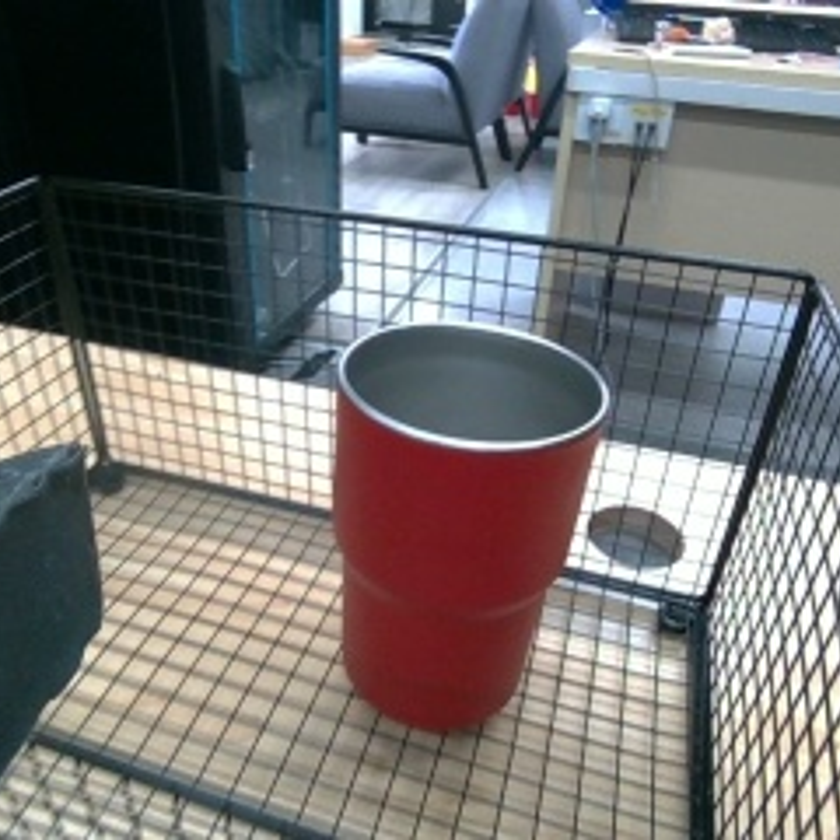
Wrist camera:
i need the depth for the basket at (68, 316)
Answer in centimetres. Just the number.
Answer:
37.3
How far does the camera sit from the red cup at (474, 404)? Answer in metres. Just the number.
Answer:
0.286
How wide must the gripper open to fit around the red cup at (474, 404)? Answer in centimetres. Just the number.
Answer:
7.7
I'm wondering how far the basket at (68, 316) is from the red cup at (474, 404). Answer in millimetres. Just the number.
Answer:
215
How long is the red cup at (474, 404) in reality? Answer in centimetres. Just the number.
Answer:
14.9
